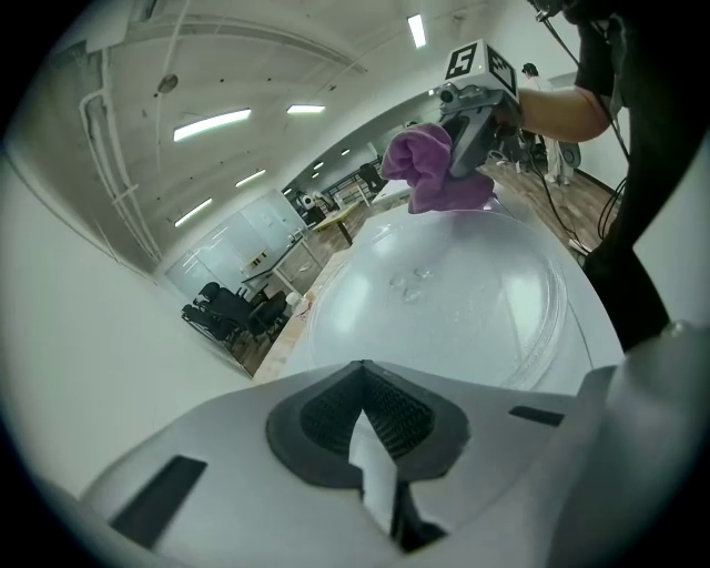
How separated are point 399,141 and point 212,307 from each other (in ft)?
7.113

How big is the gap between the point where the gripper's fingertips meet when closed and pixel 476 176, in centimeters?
21.5

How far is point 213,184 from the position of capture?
3718 millimetres

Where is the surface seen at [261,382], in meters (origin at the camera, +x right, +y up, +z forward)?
(-0.377, -0.397, 0.547)

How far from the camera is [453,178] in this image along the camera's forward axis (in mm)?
146

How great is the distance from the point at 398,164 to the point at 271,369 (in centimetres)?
74.2

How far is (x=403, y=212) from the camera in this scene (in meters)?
0.344

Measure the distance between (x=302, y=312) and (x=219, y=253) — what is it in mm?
5734

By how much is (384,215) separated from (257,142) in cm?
601.8

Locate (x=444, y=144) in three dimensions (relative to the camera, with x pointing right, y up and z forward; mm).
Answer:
(83, 131, 123)

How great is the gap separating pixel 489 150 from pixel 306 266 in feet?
12.710

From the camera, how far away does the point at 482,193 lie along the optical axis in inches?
6.03

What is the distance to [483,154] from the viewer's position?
0.414ft

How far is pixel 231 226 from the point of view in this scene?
4.585 metres

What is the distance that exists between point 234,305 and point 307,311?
1.815 metres

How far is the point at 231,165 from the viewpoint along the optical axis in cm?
380.9

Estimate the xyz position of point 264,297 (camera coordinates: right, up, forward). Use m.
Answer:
(-1.290, -0.228, 2.150)

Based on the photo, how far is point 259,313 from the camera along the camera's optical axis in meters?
1.681

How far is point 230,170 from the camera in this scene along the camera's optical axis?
3.897 meters
